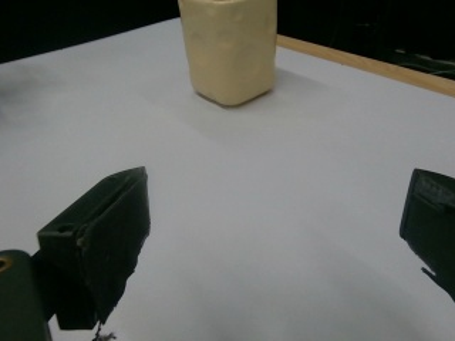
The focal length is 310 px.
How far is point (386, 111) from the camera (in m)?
0.335
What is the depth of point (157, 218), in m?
0.232
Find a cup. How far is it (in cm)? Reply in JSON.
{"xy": [228, 49], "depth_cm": 30.0}
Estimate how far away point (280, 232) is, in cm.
21.7
